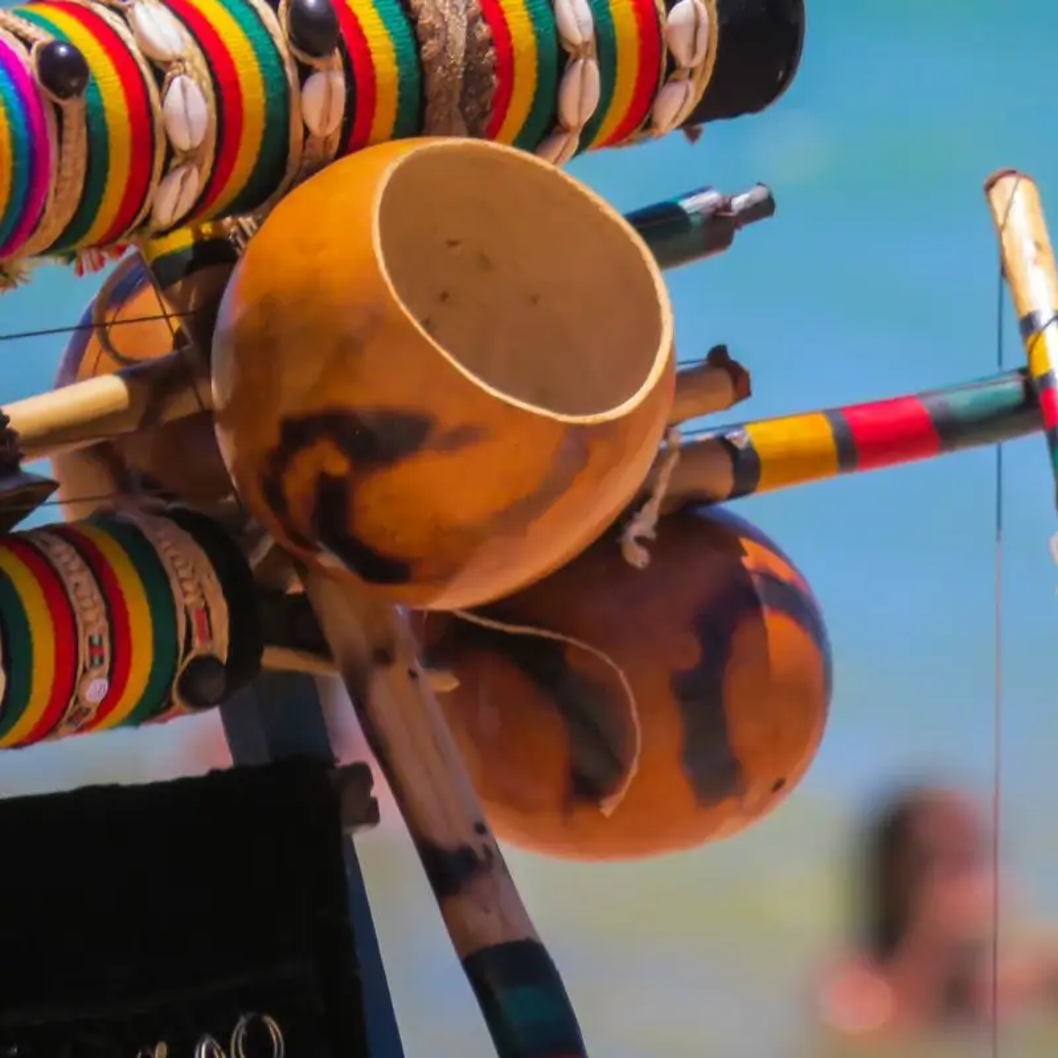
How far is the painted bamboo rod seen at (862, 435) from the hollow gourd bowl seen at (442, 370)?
0.231 meters.
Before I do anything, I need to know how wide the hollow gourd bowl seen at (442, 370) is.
0.111 meters.
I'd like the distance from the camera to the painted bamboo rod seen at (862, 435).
0.978 meters.
